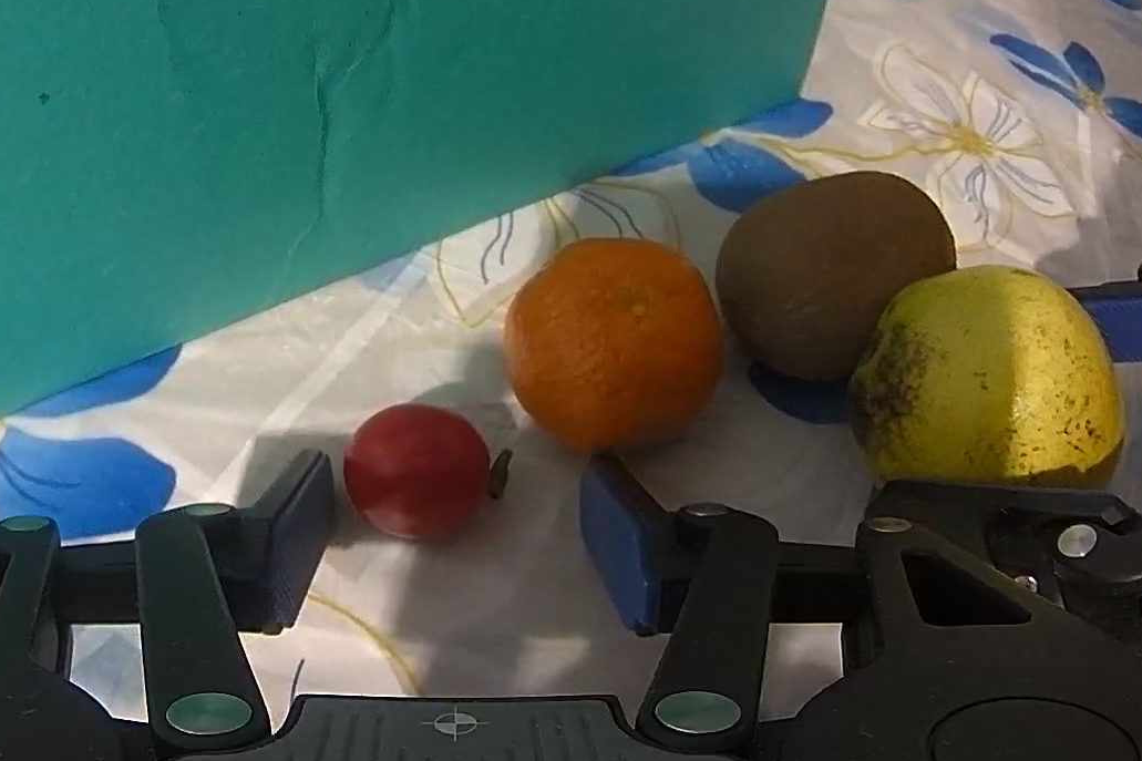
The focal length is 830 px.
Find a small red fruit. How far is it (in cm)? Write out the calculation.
Location: (418, 470)
Edges: (343, 472), (493, 472)
Size in the image = 493 - 343 = 150 px
Real size ~ 2.8 cm
Depth = focal length * real size / size in the image = 830 * 2.8 / 150 = 15.5 cm
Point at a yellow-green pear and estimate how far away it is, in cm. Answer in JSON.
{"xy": [994, 373], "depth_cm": 12.5}
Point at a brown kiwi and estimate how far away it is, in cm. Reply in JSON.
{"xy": [833, 268], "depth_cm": 16.4}
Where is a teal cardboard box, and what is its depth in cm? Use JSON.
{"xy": [285, 74], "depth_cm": 15.2}
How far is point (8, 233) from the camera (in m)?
0.142
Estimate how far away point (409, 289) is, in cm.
20.4
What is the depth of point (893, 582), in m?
0.076
